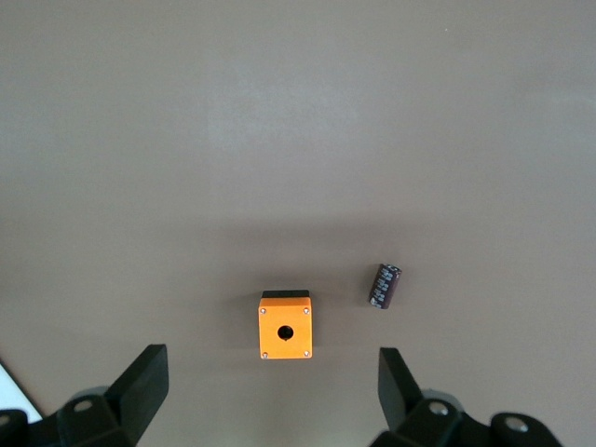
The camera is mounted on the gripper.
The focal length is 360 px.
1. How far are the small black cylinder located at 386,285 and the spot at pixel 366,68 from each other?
About 30.8 cm.
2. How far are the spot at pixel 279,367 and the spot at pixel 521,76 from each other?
About 55.9 cm.
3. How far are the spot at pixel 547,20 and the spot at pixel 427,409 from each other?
About 58.7 cm.
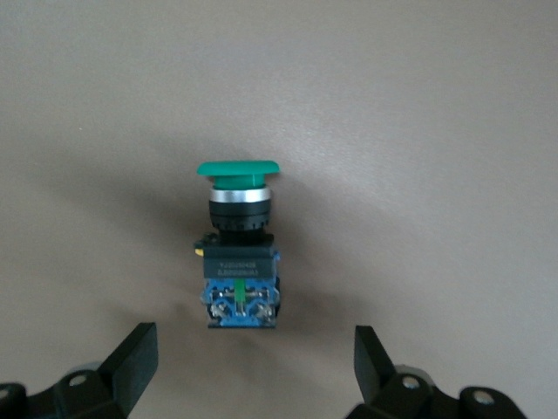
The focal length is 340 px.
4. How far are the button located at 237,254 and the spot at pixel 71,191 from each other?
About 10.0 cm.
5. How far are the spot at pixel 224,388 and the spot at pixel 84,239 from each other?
About 11.4 cm.
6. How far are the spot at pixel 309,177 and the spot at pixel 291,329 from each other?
About 8.5 cm.
